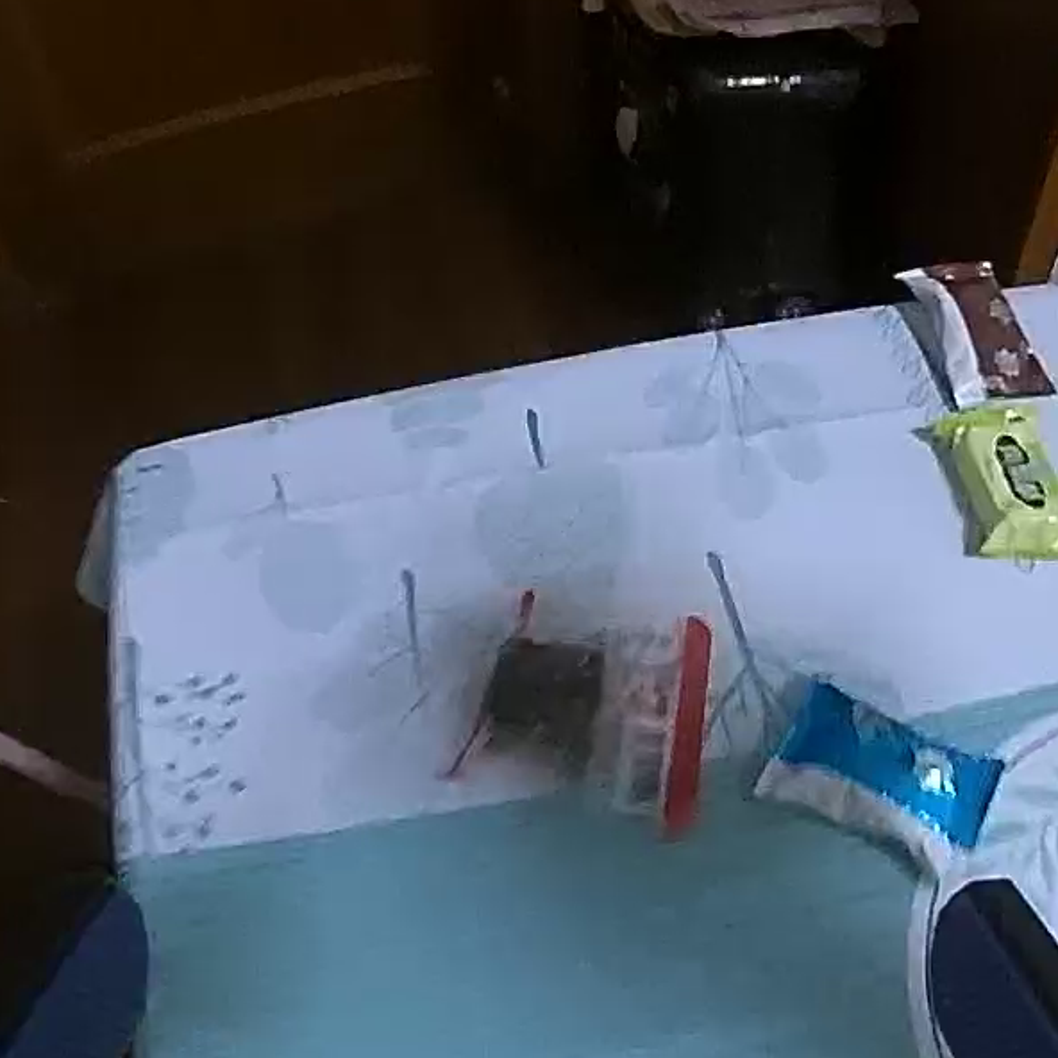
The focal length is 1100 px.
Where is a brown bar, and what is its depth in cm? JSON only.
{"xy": [978, 327], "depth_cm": 45.5}
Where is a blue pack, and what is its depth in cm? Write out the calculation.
Position in the image: (873, 792)
Opposite edges: (856, 835), (909, 725)
Apparent size = sqrt((909 - 856)^2 + (835 - 725)^2) = 122 px
True size: about 4.2 cm
Depth = focal length * true size / apparent size = 1100 * 4.2 / 122 = 37.9 cm
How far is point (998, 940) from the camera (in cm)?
9.5
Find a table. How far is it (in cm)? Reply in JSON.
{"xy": [533, 1049], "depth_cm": 33.7}
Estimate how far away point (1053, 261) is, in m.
0.97
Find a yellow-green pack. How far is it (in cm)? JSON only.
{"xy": [1016, 479], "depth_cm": 41.0}
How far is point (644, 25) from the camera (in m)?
1.06
